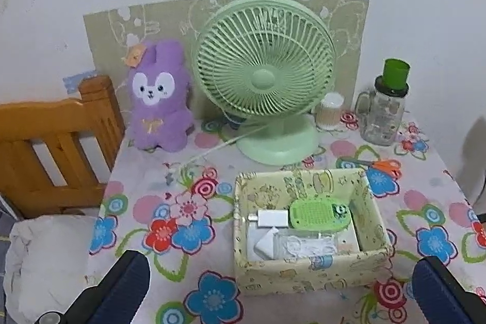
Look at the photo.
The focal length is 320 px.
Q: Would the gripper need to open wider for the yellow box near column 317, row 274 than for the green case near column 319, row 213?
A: yes
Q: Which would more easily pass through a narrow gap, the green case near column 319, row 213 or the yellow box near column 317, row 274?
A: the green case
